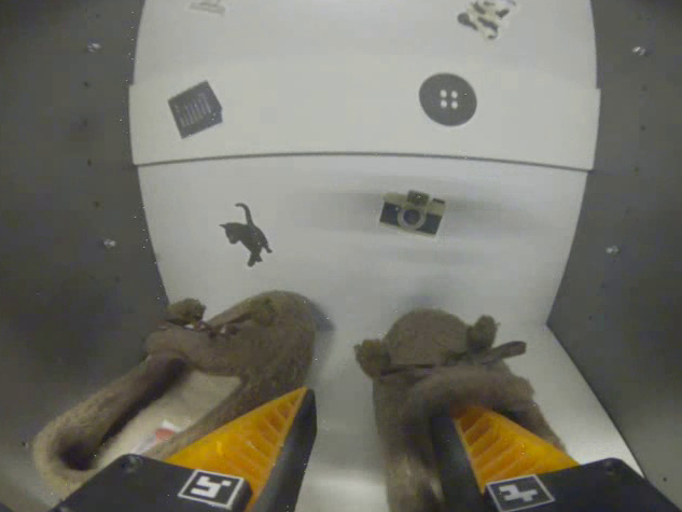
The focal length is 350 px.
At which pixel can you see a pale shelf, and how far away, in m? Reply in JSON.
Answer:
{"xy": [363, 124], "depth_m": 0.209}

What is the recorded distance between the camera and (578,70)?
0.174 meters

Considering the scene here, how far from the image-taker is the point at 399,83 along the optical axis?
196mm

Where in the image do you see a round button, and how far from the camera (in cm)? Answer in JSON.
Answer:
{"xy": [447, 99], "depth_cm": 19.7}

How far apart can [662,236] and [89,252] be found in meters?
0.351

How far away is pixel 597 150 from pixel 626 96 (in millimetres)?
58

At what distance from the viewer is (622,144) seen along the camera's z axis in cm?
16.0

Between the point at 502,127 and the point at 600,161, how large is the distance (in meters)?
0.081

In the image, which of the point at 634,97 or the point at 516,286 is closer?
the point at 634,97

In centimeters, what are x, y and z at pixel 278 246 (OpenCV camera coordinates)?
(-4.6, -0.8, 25.0)

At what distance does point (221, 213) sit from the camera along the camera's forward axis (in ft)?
0.794

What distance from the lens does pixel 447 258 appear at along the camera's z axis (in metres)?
0.244

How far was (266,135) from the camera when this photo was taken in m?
0.216

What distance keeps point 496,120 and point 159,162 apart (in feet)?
0.797

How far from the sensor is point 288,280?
26.1cm

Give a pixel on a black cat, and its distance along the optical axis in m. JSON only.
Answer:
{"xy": [247, 235], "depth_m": 0.248}

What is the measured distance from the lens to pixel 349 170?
0.223 meters

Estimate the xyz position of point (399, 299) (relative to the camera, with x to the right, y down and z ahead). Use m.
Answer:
(0.044, 0.038, 0.260)

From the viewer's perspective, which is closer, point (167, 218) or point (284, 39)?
point (284, 39)
